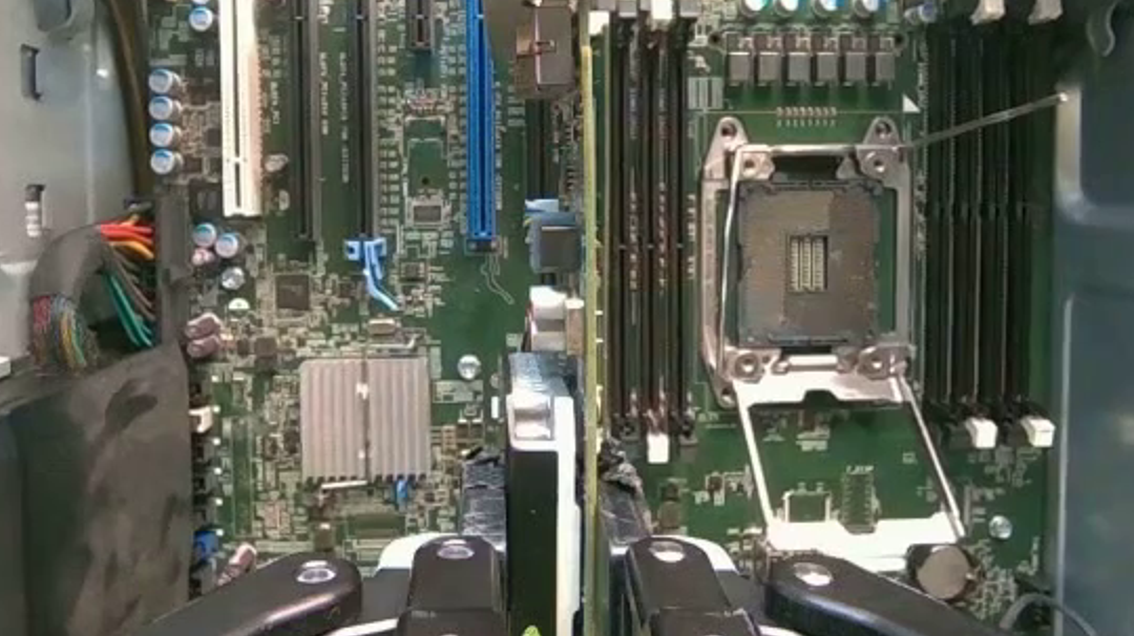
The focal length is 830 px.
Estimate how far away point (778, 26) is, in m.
0.291
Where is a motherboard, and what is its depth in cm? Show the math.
Position in the image: (817, 13)
Edge pixels: (187, 207), (1046, 207)
Apparent size = 1046 - 187 = 859 px
True size ≈ 30.5 cm
Depth = focal length × true size / apparent size = 830 × 30.5 / 859 = 29.5 cm
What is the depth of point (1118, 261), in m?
0.269
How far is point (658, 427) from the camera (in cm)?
28.9
